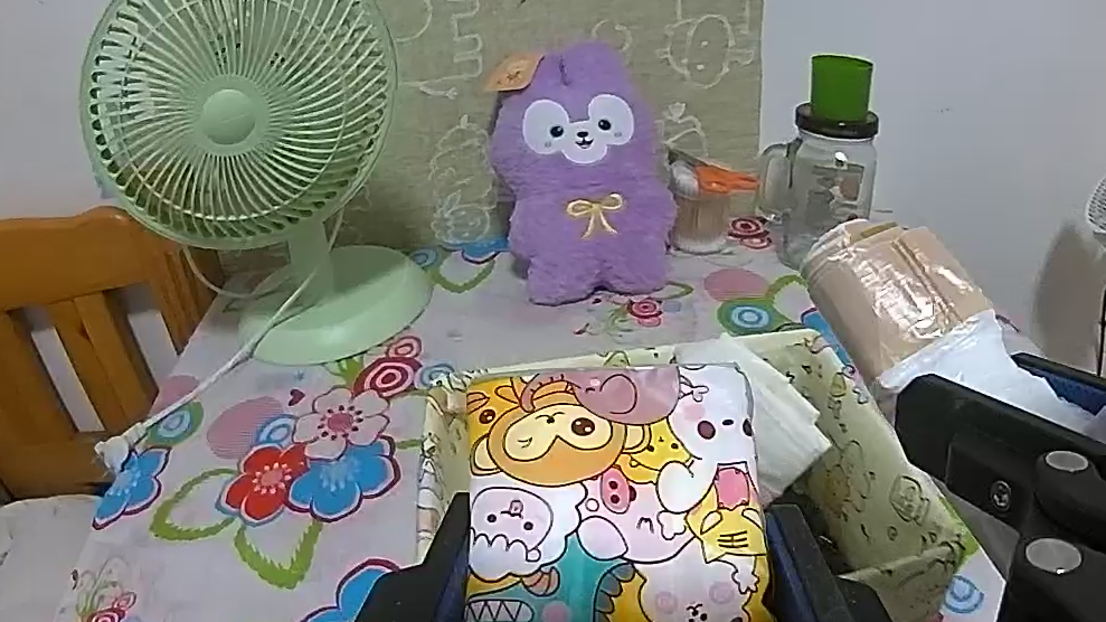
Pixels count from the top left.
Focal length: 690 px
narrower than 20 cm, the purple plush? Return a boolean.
True
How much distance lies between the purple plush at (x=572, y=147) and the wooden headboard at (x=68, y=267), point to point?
roughly 54.8 cm
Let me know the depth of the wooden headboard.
Depth: 55.0 cm.
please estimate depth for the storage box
I'd estimate 25.8 cm.
